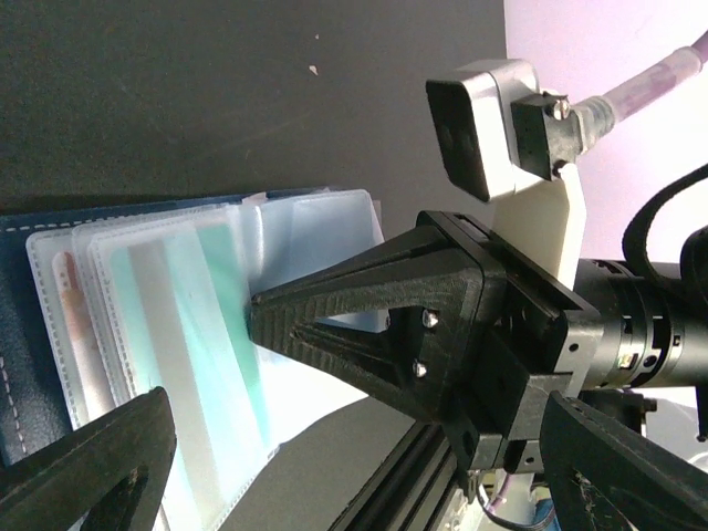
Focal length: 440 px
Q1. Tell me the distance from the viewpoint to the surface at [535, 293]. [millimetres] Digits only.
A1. 141

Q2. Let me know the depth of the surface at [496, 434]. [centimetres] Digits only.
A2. 14.1

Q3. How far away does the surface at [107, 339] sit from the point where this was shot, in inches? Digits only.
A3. 4.5

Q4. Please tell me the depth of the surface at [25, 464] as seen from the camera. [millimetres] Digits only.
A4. 62

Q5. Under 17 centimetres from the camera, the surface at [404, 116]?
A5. No.

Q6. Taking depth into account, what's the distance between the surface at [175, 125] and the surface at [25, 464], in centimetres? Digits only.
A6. 11.1

